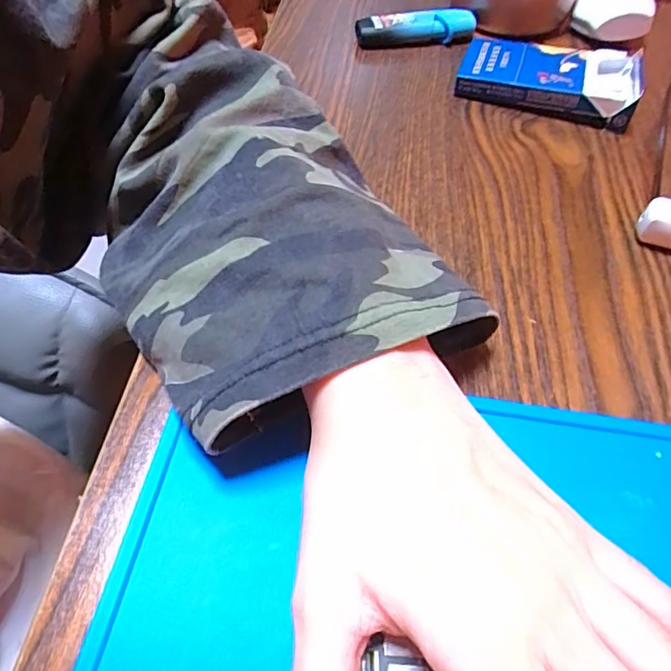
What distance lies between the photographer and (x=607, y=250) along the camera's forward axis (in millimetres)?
254

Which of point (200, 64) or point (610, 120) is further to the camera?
point (610, 120)

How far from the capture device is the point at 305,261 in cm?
17.5

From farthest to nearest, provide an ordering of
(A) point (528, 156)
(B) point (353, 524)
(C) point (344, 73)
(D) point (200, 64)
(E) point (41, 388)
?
(E) point (41, 388) → (C) point (344, 73) → (A) point (528, 156) → (D) point (200, 64) → (B) point (353, 524)

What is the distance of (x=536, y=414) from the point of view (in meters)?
0.196

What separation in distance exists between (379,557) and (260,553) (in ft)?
0.160

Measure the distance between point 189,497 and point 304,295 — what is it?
0.079m

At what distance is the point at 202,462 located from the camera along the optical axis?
0.592ft

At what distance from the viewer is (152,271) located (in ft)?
0.646

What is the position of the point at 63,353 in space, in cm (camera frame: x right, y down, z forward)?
(-21.5, 1.5, 40.8)

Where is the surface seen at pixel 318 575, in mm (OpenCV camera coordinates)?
(-4, 64, 138)

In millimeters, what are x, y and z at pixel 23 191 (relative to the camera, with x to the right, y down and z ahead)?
(-138, -63, 227)

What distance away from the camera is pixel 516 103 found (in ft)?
1.033

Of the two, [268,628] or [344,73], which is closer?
[268,628]

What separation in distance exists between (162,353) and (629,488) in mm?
174

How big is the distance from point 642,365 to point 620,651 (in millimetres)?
126

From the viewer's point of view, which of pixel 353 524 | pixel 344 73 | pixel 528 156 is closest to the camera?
pixel 353 524

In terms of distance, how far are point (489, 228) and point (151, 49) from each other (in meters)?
0.177

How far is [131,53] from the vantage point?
231 millimetres

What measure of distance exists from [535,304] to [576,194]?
0.287 feet

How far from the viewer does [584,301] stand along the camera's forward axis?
0.761 ft

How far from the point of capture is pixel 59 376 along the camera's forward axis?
0.417m

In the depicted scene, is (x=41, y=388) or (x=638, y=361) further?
(x=41, y=388)
